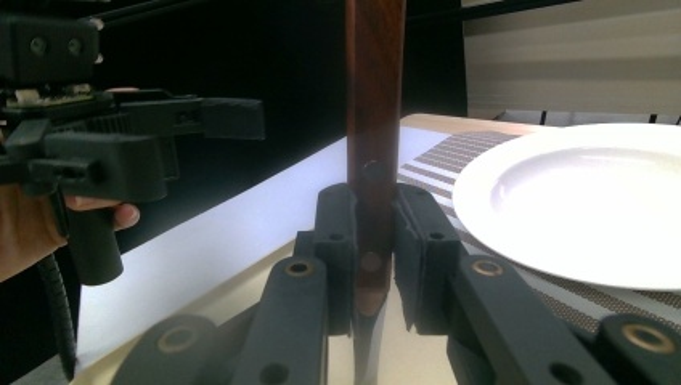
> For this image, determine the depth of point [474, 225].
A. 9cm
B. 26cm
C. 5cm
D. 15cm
B
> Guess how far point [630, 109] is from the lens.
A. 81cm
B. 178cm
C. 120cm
C
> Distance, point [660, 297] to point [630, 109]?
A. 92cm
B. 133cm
B
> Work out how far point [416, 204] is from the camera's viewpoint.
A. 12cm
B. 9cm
B
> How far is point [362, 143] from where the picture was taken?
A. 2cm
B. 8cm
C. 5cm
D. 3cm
B
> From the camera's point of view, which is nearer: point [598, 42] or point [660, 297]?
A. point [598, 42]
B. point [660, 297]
B
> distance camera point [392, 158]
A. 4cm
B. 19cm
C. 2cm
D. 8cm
D
